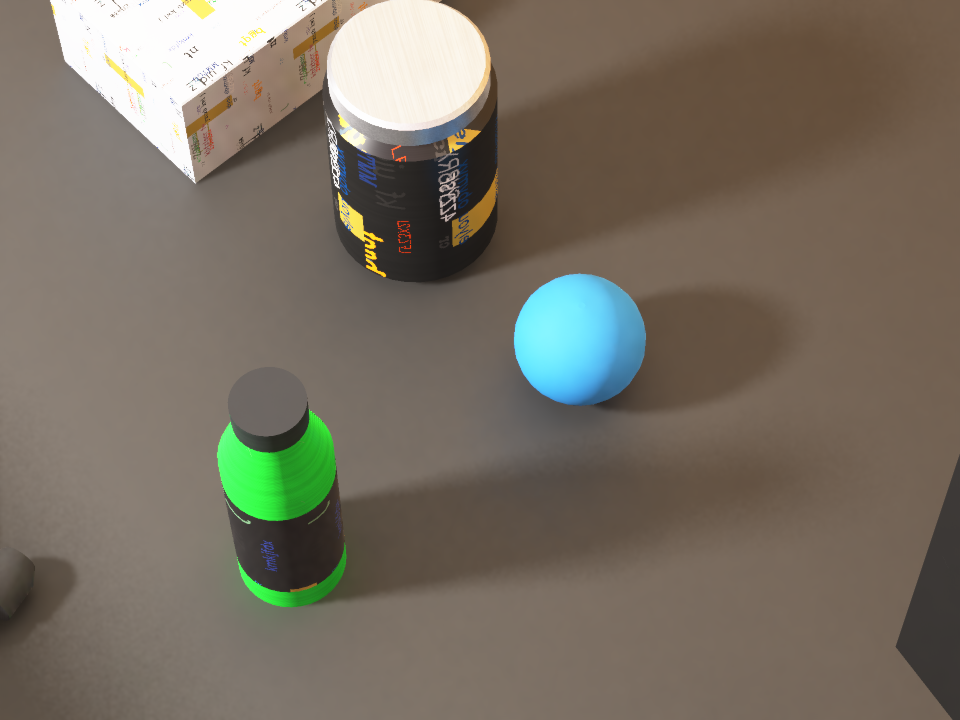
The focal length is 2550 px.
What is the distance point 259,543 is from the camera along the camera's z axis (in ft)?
3.343

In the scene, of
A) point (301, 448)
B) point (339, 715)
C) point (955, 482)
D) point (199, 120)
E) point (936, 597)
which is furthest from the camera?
point (199, 120)

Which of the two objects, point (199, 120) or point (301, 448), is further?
point (199, 120)

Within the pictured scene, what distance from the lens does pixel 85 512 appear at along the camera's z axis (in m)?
1.091

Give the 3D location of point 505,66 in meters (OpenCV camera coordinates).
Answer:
(0.012, -0.139, 1.208)

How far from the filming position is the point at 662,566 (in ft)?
3.531

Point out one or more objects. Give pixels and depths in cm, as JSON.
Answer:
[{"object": "bottle", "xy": [281, 490], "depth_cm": 98.2}]

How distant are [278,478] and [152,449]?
14.4cm

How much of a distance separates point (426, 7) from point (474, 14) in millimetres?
152

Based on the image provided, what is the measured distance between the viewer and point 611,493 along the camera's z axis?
109.4 cm

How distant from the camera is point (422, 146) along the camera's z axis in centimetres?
105.7

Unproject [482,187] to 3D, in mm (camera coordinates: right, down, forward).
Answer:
(1, -75, 1103)

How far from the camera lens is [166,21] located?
3.756 feet

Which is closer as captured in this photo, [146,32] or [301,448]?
[301,448]

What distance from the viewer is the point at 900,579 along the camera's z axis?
107.3 cm

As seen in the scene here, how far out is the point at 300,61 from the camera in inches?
46.06

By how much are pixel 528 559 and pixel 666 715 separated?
90 millimetres

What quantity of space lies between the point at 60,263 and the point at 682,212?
0.929 ft
